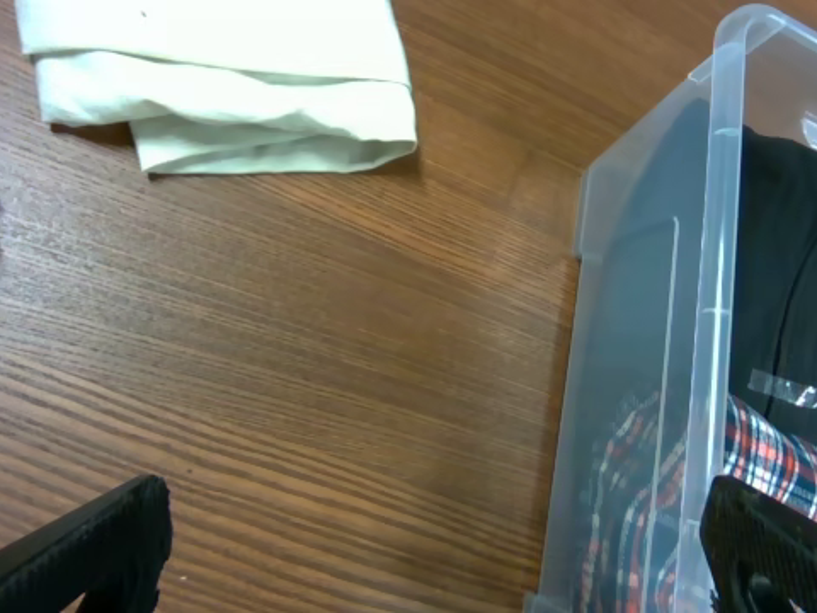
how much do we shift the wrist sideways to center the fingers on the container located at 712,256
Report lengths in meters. 0.109 to the right
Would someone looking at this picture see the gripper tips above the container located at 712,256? no
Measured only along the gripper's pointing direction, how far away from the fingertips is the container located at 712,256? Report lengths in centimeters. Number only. 13.5
